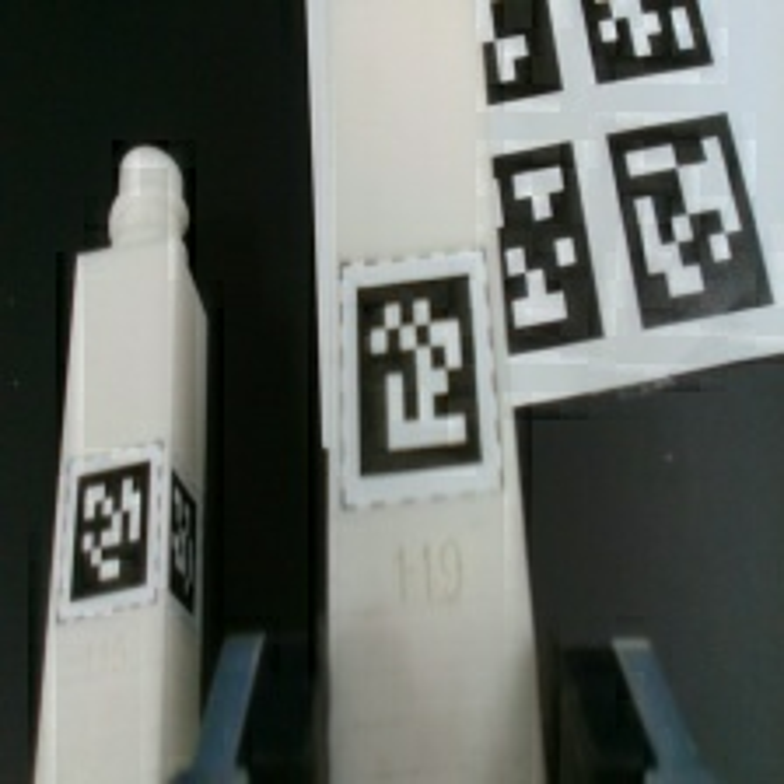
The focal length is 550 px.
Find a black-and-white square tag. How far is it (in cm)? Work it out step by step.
Pixel: (694, 250)
Opposite edges: (628, 231), (749, 208)
Size in pixels = √((749 - 628)² + (231 - 208)²) = 123 px
True size ≈ 4.5 cm
Depth = focal length · true size / size in pixels = 550 · 4.5 / 123 = 20.1 cm
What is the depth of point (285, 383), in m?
0.190
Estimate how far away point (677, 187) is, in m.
0.206
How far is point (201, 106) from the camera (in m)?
0.220
